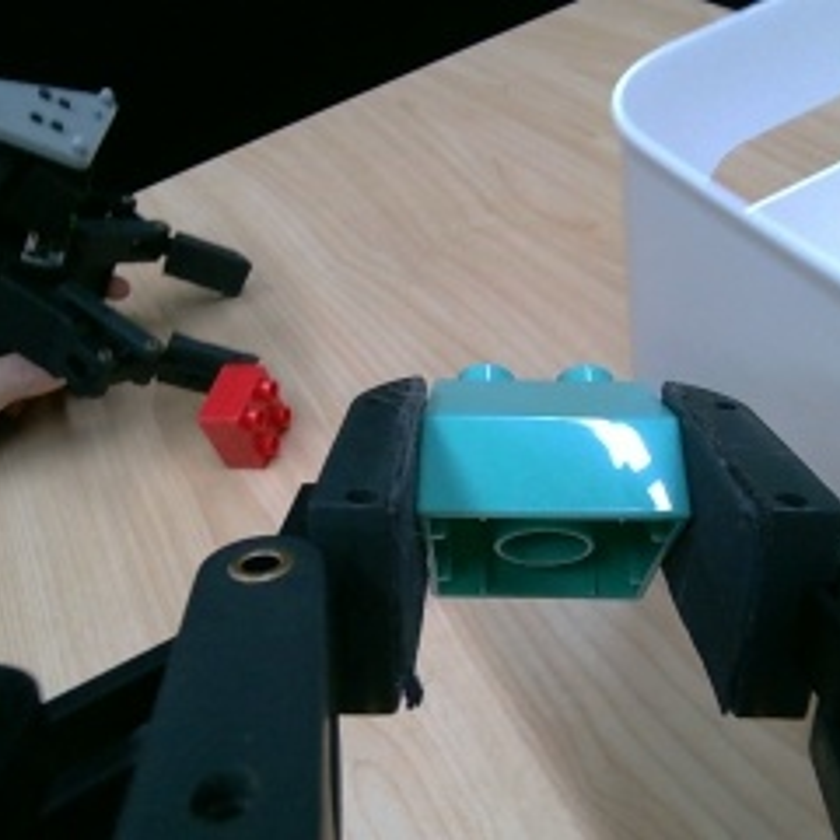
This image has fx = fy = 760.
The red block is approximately 3.7 centimeters in width.
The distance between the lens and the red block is 30.2 centimeters.
